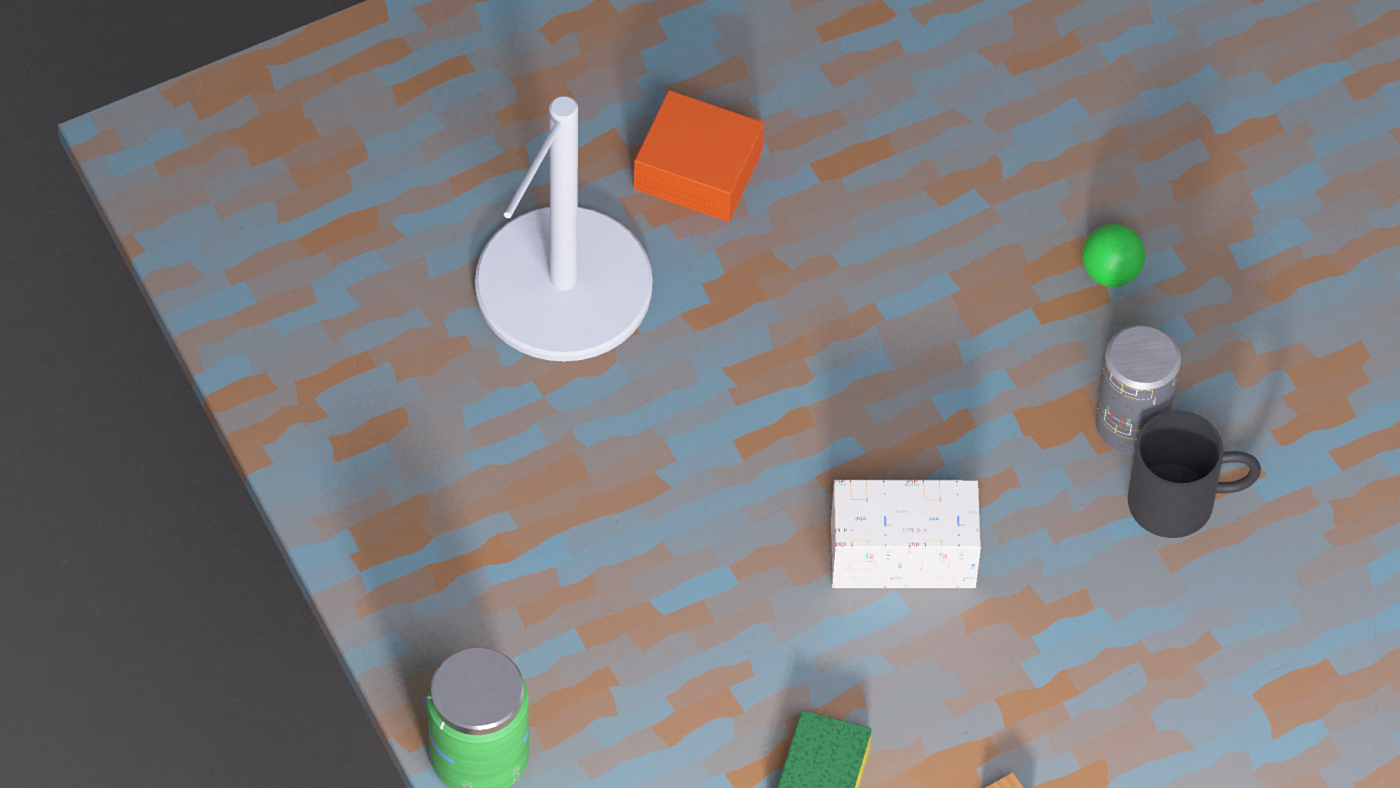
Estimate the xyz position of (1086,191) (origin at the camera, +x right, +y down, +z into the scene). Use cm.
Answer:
(35.3, -18.5, 540.0)

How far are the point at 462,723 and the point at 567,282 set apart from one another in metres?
0.513

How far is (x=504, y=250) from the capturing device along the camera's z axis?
533.9 centimetres

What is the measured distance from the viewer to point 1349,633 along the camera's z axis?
203.62 inches

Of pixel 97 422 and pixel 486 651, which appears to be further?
pixel 97 422

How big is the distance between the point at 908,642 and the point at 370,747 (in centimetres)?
109.8

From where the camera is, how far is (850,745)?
5.065 meters

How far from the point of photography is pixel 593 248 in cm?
534.2

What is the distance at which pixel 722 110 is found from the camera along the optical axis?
17.648ft

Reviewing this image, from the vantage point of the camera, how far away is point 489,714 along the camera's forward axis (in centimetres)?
497.3

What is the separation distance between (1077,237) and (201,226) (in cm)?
79.5

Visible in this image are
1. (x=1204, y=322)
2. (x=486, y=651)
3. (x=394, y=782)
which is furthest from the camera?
(x=394, y=782)

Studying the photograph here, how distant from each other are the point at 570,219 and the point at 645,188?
0.179m

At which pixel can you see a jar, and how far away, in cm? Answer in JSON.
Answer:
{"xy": [478, 720], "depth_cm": 497.0}

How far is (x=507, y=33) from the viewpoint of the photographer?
5476 millimetres

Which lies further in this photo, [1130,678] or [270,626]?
[270,626]

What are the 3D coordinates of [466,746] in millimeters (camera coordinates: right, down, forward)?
(-197, 297, 4990)

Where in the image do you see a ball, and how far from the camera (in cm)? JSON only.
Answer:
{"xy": [1113, 255], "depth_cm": 530.3}

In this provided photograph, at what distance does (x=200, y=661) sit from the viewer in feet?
20.213
